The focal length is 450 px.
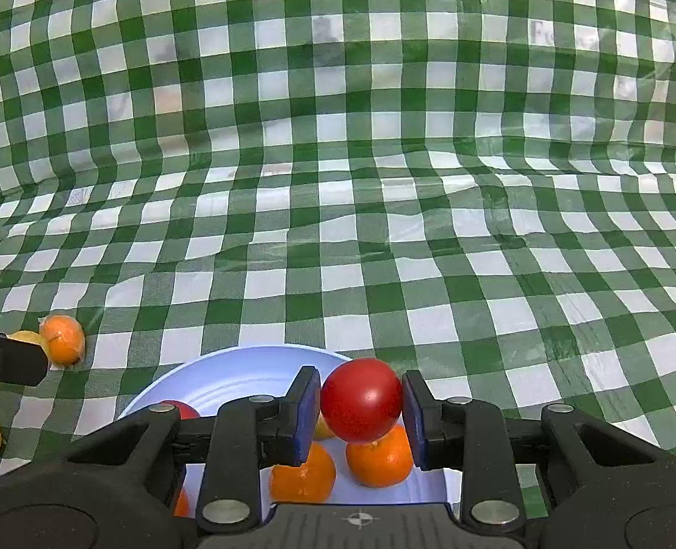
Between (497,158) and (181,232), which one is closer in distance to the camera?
(181,232)

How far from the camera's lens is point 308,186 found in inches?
17.69

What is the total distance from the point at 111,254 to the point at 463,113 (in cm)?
40.7

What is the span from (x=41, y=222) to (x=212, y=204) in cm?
21.6

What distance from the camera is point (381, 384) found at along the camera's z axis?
134 mm

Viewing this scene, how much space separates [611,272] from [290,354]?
0.288 meters

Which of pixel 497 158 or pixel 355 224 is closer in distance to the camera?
pixel 355 224

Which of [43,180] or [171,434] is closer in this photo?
[171,434]

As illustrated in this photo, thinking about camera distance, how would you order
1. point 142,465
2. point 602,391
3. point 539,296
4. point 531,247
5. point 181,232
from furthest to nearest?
1. point 181,232
2. point 531,247
3. point 539,296
4. point 602,391
5. point 142,465

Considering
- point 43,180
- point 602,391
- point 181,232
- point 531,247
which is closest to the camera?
point 602,391

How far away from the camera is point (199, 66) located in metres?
0.447

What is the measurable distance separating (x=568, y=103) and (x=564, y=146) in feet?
0.178

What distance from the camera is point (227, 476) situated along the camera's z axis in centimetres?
6.8

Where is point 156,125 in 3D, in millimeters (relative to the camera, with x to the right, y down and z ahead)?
(-210, -169, 474)

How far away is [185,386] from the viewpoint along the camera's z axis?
10.75 inches

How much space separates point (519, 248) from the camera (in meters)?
0.380

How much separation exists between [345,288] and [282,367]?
3.61 inches

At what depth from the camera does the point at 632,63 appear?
436mm

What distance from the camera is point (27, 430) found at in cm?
26.4

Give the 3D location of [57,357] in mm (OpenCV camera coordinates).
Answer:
(-214, 63, 295)

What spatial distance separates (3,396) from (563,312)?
17.65 inches

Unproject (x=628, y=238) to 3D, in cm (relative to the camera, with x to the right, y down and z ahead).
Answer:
(29.3, -3.6, 39.2)

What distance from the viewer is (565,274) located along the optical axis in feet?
1.158
